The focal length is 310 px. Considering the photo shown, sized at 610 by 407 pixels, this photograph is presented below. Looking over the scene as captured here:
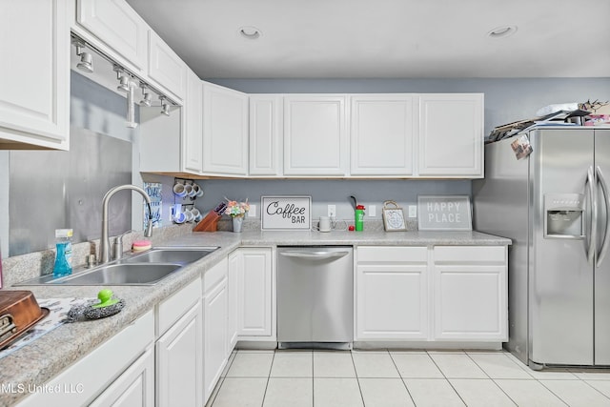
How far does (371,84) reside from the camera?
306 cm

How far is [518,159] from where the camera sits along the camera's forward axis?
7.70 ft

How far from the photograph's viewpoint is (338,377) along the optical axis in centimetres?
211

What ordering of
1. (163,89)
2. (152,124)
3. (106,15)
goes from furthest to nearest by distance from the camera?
(152,124), (163,89), (106,15)

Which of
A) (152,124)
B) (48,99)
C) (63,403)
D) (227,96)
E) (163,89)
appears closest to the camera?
(63,403)

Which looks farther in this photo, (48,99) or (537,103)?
(537,103)

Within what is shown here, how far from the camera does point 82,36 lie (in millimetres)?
1211

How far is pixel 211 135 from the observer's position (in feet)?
8.42

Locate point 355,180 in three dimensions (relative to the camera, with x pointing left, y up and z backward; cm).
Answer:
(-50, 22, -306)

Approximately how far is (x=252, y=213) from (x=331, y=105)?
126 centimetres

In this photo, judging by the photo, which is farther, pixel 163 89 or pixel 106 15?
pixel 163 89

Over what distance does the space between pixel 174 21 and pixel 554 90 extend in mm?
3415

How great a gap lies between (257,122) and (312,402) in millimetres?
2155

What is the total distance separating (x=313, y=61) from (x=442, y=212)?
1853mm

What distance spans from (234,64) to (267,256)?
169 centimetres

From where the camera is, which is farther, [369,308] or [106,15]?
[369,308]

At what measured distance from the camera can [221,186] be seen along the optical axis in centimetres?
311

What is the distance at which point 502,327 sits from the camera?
95.8 inches

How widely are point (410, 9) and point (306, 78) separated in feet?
4.21

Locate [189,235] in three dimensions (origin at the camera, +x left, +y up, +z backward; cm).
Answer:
(102, -28, -275)

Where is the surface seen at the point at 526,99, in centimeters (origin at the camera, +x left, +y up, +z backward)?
(-215, 101, -305)

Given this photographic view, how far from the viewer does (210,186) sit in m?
3.10

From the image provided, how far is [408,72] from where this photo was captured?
2918 mm
